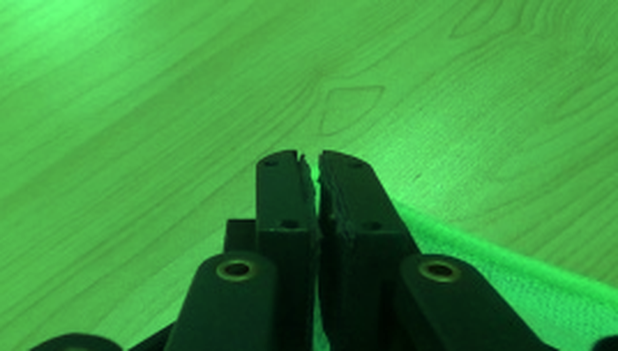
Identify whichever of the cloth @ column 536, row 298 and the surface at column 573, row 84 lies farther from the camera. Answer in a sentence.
In this photo, of the cloth @ column 536, row 298 and the surface at column 573, row 84, the more distant one is the surface at column 573, row 84.
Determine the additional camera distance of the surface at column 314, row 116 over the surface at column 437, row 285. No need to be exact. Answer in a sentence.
Compared with the surface at column 437, row 285, the surface at column 314, row 116 is farther from the lens by 101 mm.
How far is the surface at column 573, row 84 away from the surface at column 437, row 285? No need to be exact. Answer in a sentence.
The distance of the surface at column 573, row 84 from the surface at column 437, row 285 is about 145 mm.
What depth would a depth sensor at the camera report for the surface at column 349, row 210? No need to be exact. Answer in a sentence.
The depth of the surface at column 349, row 210 is 88 mm.
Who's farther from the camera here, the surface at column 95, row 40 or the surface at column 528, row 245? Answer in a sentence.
Comparing how far the surface at column 95, row 40 and the surface at column 528, row 245 are from the camera, the farther is the surface at column 95, row 40.
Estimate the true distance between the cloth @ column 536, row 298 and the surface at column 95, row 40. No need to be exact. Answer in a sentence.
The direct distance between the cloth @ column 536, row 298 and the surface at column 95, row 40 works out to 174 mm.
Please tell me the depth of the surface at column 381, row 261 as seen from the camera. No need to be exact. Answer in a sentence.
The depth of the surface at column 381, row 261 is 82 mm.
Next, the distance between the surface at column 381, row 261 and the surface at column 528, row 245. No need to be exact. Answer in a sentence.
From the surface at column 381, row 261 to the surface at column 528, row 245 it is 92 mm.
